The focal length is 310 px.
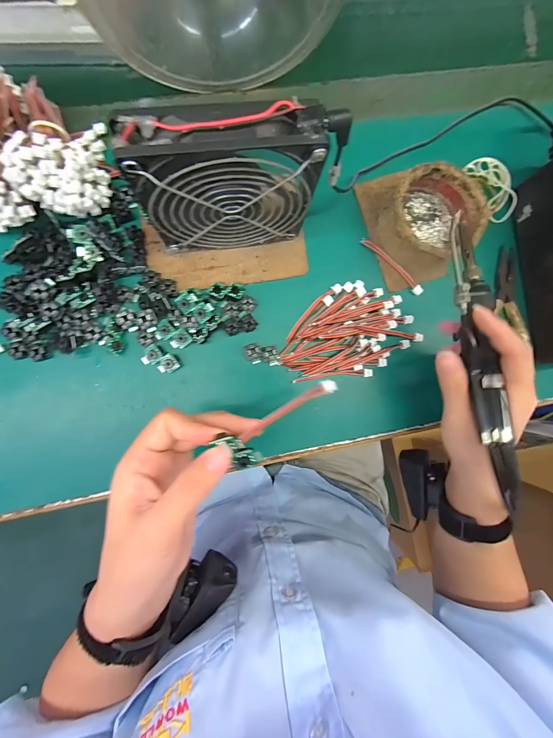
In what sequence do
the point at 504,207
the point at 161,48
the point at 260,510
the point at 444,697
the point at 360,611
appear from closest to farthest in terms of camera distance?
the point at 444,697 → the point at 360,611 → the point at 161,48 → the point at 504,207 → the point at 260,510

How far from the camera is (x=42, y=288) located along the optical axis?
24.7 centimetres

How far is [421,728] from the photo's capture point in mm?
173

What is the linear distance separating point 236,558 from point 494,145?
521 millimetres

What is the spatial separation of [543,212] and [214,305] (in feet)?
1.032

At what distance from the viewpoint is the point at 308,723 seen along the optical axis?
178mm

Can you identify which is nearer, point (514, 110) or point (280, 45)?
point (280, 45)

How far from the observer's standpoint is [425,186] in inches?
11.57

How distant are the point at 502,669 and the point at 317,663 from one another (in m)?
0.159

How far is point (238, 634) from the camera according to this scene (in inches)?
8.22

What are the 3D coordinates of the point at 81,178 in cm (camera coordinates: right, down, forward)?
(-15.3, -15.0, 24.1)

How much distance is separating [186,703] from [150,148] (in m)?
0.324

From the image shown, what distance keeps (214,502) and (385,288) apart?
335 millimetres

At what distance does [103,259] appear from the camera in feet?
0.883

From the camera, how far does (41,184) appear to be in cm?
23.4

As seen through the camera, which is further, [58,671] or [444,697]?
[58,671]

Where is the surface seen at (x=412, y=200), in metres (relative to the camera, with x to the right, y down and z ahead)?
(0.134, -0.166, 0.301)

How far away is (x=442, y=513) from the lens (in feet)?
0.961

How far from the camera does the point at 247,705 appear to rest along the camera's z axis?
0.175m

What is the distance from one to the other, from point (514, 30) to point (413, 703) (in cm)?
59.5

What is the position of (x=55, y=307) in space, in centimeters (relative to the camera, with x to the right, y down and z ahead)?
(-18.3, -5.1, 25.3)

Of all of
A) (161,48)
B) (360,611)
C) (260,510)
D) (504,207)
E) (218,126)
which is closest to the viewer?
(218,126)

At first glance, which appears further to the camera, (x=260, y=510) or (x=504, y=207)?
(x=260, y=510)
